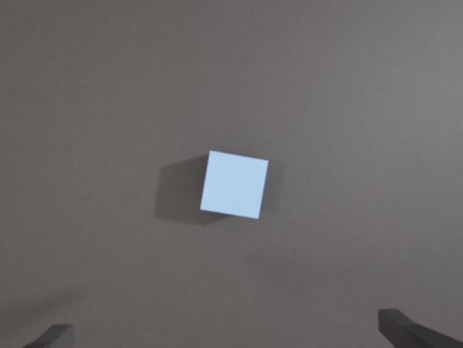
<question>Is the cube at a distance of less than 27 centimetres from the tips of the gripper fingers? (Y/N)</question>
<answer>Y.</answer>
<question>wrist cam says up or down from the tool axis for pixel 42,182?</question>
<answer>Up.</answer>
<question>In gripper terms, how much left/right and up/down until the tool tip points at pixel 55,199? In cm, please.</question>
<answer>Left by 14.8 centimetres / up by 2.6 centimetres.</answer>
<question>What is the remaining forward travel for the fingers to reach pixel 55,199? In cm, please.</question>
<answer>16.5 centimetres.</answer>
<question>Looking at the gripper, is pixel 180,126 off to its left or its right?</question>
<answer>Left.</answer>
